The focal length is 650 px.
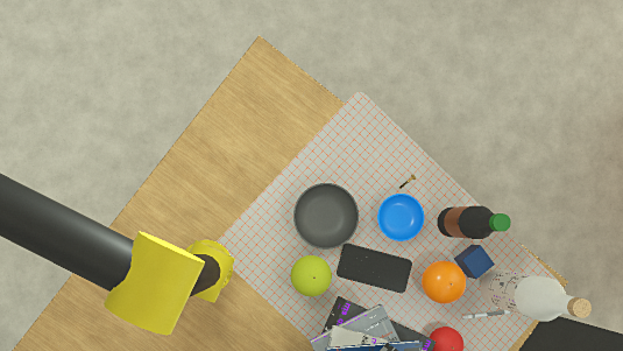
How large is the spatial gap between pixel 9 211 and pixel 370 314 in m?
0.703

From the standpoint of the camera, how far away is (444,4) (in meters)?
2.324

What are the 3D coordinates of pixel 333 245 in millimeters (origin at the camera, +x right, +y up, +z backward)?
(42, -135, -1255)

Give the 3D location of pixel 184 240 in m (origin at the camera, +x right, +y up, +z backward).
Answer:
(-0.244, -0.125, -1.240)

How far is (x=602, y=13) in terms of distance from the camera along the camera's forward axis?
2.407 m

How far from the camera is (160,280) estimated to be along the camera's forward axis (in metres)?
0.642

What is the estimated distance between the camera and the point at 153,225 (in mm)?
1233

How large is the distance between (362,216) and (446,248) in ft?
0.597

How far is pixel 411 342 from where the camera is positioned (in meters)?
1.164

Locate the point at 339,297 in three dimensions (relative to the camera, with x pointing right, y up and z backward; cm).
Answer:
(5.4, -23.7, -125.5)

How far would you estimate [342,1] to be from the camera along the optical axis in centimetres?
227.3

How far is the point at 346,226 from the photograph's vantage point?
127.5 cm

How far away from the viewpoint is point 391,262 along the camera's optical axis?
128.7 cm

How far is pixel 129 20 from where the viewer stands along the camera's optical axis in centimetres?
216.3
